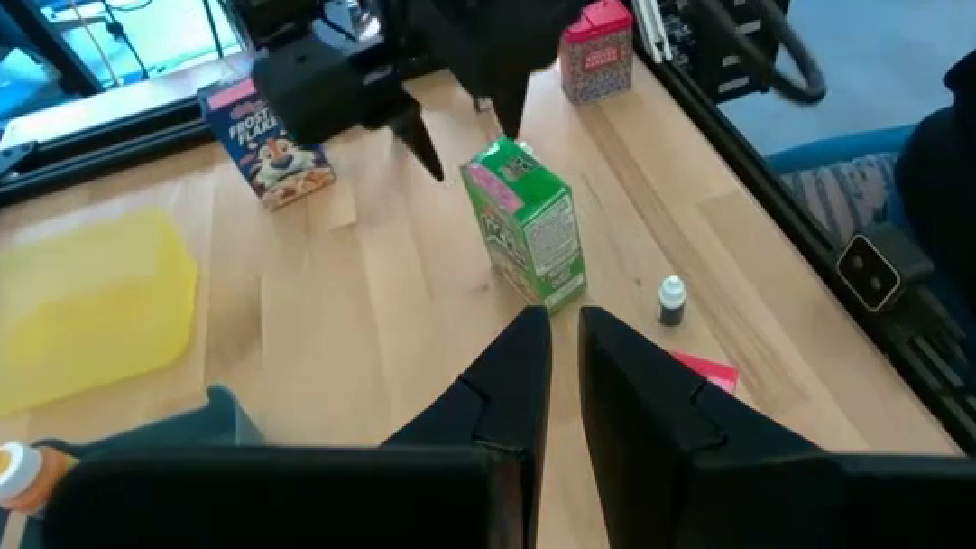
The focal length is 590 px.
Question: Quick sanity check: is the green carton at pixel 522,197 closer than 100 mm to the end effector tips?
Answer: No

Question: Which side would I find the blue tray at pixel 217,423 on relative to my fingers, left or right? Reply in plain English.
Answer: Relative to the end effector, the blue tray at pixel 217,423 falls on the left.

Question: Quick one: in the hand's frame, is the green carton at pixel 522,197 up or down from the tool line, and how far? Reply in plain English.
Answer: For the arm to point straight at the green carton at pixel 522,197, its up/down shift in gripper coordinates is 50 mm down.

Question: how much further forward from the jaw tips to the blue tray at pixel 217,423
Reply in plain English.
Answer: Along the gripper's pointing direction, the blue tray at pixel 217,423 lies ahead of the fingertips by 237 mm.

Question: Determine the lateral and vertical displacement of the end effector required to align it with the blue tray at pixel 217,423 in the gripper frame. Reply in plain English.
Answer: To line the gripper up with the blue tray at pixel 217,423 in its own frame, it should move 212 mm left and 210 mm down.

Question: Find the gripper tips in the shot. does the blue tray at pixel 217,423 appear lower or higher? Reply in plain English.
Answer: In the shot, the blue tray at pixel 217,423 appears lower than the gripper tips.

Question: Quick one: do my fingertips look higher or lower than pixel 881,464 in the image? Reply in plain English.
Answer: The fingertips are higher in the image.

